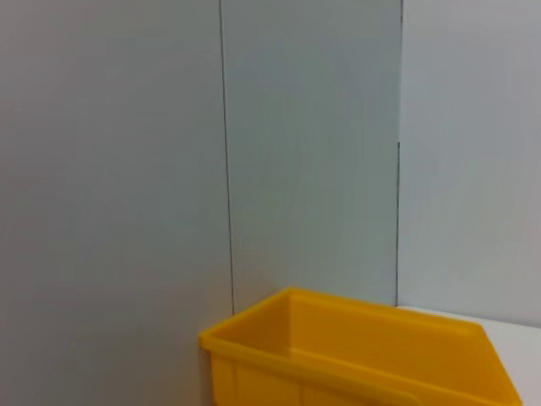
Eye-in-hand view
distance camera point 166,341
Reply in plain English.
The scene depth at point 166,341 is 16.8 inches.
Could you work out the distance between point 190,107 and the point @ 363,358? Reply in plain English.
Straight-line distance, point 190,107 to the point @ 363,358: 10.8 inches.
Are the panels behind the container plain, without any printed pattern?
Yes, the panels are plain and have no printed pattern.
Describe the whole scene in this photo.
A yellow-orange open-topped plastic container sits at the bottom of the view, partly cut off by the edge of the photo. Behind it are plain grey-white panels separated by thin dark vertical seams. A pale surface can be seen at the lower right.
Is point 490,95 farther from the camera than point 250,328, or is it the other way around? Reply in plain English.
Ranking point 490,95 and point 250,328 by depth, the farther comes out as point 490,95.
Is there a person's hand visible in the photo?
No, there is no hand visible in the photo.
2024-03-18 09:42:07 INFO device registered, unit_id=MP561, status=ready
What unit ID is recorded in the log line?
The unit ID recorded in the log line is MP561.
